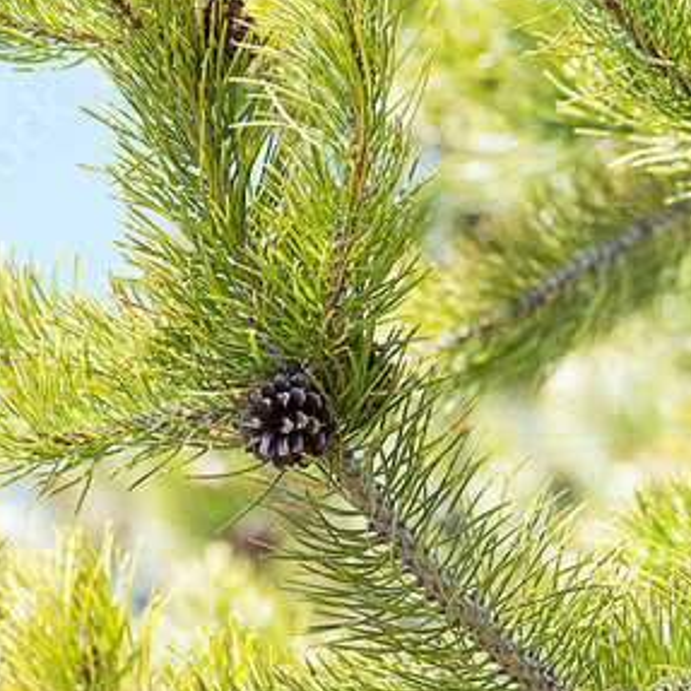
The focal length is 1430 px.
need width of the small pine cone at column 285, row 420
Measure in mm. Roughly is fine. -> The small pine cone at column 285, row 420: about 36 mm.
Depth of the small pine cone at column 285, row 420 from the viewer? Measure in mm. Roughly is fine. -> Close to 571 mm.
